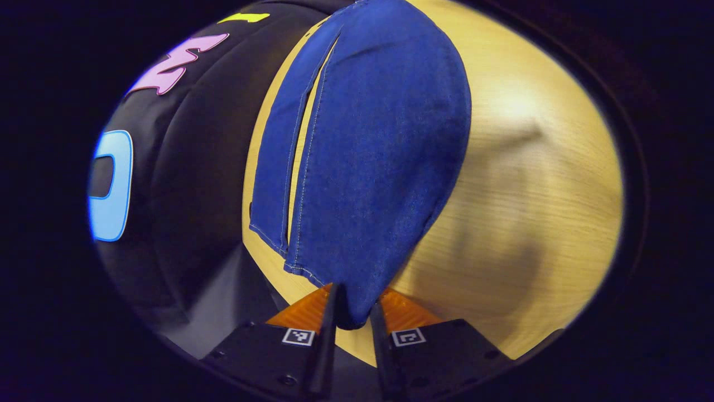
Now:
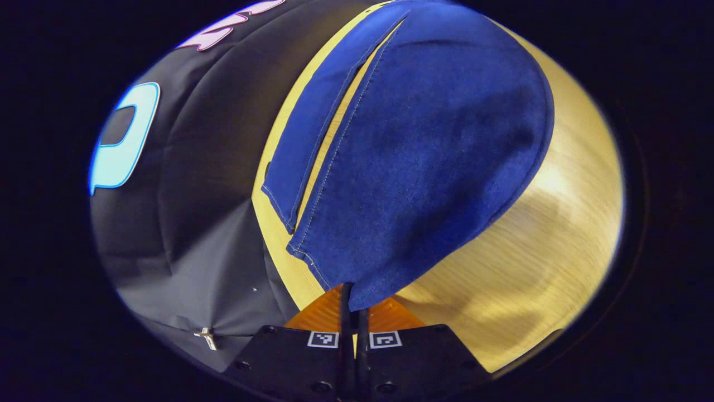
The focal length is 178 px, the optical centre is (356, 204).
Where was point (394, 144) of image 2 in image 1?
[351, 150]
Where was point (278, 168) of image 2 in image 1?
[259, 205]
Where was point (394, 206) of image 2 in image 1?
[366, 199]
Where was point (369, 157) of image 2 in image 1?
[334, 167]
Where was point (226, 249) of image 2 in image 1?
[233, 294]
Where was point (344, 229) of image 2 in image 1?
[332, 236]
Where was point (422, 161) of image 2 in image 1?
[376, 155]
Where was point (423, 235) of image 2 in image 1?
[398, 214]
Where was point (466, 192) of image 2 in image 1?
[419, 166]
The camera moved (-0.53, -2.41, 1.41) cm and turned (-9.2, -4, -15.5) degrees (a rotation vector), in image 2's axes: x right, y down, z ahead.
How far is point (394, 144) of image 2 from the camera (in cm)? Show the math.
Match in image 1: (351, 150)
Lens distortion: too large to triangulate
Depth by eye ~ 12.9 cm
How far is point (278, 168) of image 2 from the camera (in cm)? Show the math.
Match in image 1: (259, 205)
Lens distortion: too large to triangulate
Depth by eye ~ 32.8 cm
